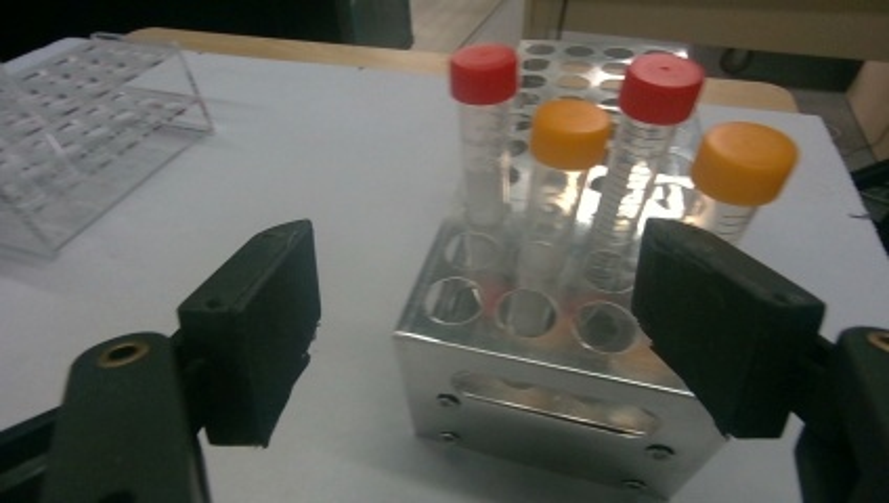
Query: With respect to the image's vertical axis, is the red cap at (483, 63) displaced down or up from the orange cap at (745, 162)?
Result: up
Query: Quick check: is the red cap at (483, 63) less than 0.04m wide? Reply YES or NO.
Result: YES
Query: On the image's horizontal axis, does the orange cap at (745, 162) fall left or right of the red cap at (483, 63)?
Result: right
